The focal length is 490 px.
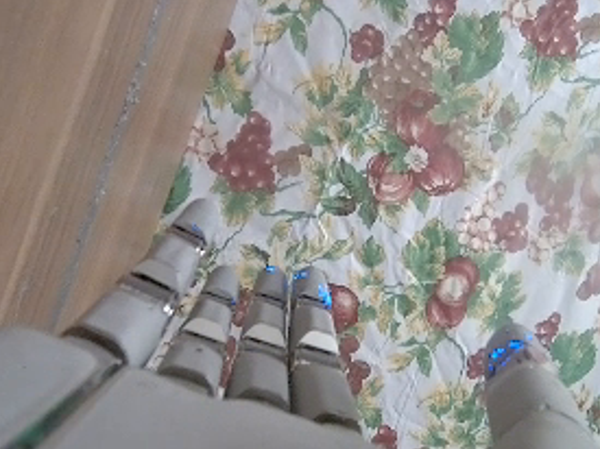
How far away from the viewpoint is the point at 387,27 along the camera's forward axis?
0.62 metres

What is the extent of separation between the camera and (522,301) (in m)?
0.65

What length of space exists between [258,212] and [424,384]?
315 millimetres

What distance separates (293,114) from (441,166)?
200 mm

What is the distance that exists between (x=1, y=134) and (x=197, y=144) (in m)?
0.41

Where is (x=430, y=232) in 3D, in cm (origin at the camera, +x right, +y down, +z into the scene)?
(17.5, 1.1, 63.9)

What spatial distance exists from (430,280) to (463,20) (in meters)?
0.30

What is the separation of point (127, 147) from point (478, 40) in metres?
0.46

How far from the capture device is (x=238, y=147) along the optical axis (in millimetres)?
618

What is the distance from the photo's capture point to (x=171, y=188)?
61.2cm

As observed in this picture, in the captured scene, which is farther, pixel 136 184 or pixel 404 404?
pixel 404 404

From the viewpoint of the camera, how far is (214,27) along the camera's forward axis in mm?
534

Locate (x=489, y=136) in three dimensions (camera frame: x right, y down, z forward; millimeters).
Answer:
(249, -105, 637)

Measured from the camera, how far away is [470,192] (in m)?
0.64

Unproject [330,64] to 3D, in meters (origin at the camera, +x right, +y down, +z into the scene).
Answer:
(0.040, -0.179, 0.622)

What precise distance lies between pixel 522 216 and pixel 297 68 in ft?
1.13

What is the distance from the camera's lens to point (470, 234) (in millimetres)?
643

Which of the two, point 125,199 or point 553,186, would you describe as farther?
point 553,186

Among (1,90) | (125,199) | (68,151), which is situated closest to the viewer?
(1,90)

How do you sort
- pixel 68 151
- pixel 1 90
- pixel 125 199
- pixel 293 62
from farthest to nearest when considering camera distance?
pixel 293 62, pixel 125 199, pixel 68 151, pixel 1 90

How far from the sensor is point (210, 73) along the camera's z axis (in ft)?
1.96

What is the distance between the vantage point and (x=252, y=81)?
0.62 m

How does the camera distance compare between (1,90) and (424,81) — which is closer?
(1,90)
